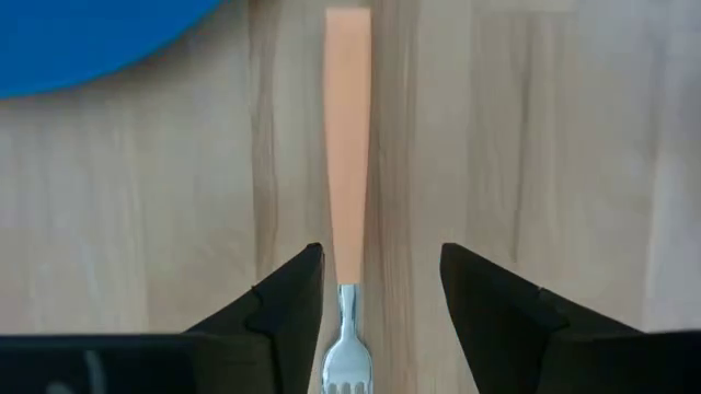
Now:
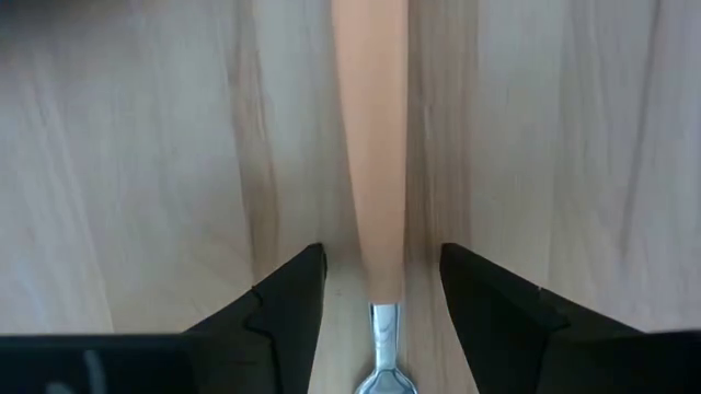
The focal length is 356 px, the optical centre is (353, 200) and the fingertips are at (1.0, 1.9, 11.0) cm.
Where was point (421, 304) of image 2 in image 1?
[373, 284]
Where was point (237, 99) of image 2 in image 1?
[256, 141]
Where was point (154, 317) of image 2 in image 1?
[179, 297]
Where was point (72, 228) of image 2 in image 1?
[129, 226]
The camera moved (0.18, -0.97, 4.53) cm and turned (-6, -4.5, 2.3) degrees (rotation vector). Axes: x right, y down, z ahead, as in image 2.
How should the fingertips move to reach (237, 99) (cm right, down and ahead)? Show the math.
Same point in image 1: (256, 141)
Lens distortion: small
With the camera's turn undone = (256, 141) rotated by (6, 4.5, -2.3) degrees = (281, 107)
Shift in x = 281 - 237 = 44 px
Pixels from centre = 281 - 353 = -72 px
Depth = (focal length × move right - pixels from centre × move ahead) / shift = (356 × 0.18 - (-72) × 4.53) / 44 = (64.08 - (-326.16)) / 44 = 390.24 / 44 = 8.9 cm
Right of the camera = (x - centre x) × depth / focal length = (237 - 353) × 8.9 / 356 = -2.9 cm
Down from the camera = (y - centre y) × depth / focal length = (99 - 200) × 8.9 / 356 = -2.5 cm
From the fingertips = (right, down, depth) - fingertips = (-2.9, -2.5, 8.9) - (1.0, 1.9, 11.0) = (-3.9, -4.4, -2.1) cm
Is that point where the fingertips would close? no
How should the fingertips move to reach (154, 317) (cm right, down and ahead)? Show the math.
Same point in image 1: (179, 297)
Lens distortion: small
With the camera's turn undone = (179, 297) rotated by (6, 4.5, -2.3) degrees = (219, 261)
Shift in x = 219 - 154 = 65 px
Pixels from centre = 219 - 353 = -134 px
Depth = (focal length × move right - pixels from centre × move ahead) / shift = (356 × 0.18 - (-134) × 4.53) / 65 = (64.08 - (-607.02)) / 65 = 671.1 / 65 = 10.3 cm
Right of the camera = (x - centre x) × depth / focal length = (154 - 353) × 10.3 / 356 = -5.8 cm
Down from the camera = (y - centre y) × depth / focal length = (317 - 200) × 10.3 / 356 = 3.4 cm
From the fingertips = (right, down, depth) - fingertips = (-5.8, 3.4, 10.3) - (1.0, 1.9, 11.0) = (-6.8, 1.5, -0.7) cm
Is that point where the fingertips would close? no
